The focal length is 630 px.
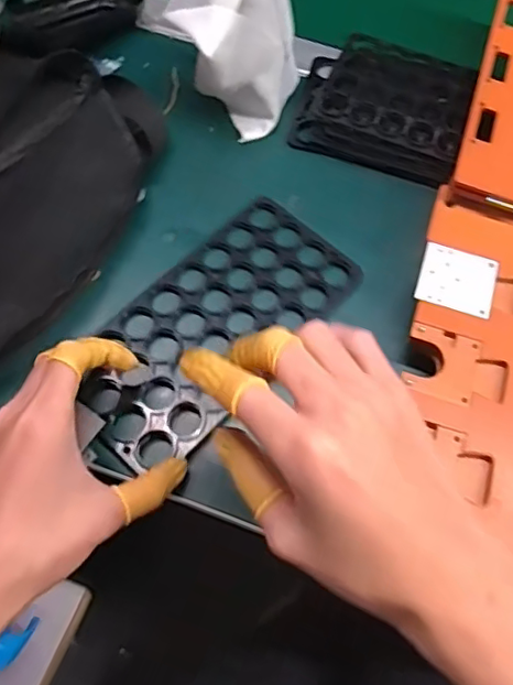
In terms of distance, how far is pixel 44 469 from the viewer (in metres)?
0.319

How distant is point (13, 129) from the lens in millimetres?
436

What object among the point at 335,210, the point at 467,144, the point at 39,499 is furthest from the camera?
the point at 335,210

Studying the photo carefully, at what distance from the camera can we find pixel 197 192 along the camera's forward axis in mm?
465

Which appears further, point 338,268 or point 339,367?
point 338,268

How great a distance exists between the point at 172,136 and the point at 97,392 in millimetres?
198

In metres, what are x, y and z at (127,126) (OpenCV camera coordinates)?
(-0.094, -0.158, 0.455)

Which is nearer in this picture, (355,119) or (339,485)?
(339,485)

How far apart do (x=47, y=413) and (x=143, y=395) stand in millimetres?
85

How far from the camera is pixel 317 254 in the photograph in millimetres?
442

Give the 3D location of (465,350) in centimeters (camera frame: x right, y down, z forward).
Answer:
(12.9, 0.5, 38.3)

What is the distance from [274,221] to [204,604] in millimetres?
313

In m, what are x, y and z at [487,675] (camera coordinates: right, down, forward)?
(0.089, 0.126, 0.250)

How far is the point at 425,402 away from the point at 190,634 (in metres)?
0.291

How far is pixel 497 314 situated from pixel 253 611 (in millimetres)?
298

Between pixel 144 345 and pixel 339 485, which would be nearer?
pixel 339 485

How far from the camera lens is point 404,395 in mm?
283

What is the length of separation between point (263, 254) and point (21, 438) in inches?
7.82

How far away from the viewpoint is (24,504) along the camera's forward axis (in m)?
0.315

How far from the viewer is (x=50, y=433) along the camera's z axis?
0.324m

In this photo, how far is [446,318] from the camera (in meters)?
0.389

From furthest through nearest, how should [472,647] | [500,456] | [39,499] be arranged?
[500,456]
[39,499]
[472,647]

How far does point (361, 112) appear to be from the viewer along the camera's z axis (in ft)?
1.511
